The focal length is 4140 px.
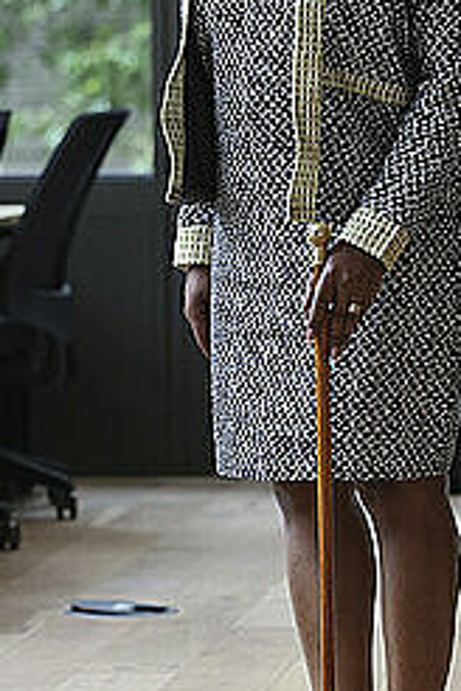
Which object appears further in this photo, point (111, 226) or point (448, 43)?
point (111, 226)

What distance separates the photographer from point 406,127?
5643mm

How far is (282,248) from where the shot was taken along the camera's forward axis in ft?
18.8

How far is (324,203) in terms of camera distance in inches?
224

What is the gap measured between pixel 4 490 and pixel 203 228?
5440mm

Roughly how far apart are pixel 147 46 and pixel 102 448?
1.20m

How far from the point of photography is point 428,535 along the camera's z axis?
5828mm

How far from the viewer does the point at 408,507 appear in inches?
229

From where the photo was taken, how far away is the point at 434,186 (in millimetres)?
5600

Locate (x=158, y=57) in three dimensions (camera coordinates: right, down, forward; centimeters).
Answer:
(-21, -86, 1228)

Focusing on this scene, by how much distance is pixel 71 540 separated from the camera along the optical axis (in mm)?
10451

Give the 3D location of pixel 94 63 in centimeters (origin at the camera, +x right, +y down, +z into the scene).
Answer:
(-41, -84, 1235)

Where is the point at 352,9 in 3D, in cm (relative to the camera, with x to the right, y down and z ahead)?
(17, -46, 564)

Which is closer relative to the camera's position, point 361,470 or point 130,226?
point 361,470

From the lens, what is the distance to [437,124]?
5607 millimetres

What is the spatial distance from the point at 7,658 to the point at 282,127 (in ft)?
8.58

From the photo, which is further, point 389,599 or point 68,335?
point 68,335

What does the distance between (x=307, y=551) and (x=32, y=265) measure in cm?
502

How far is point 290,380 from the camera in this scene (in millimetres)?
5763

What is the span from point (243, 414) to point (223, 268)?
0.21 m

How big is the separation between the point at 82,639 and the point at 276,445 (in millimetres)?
2694
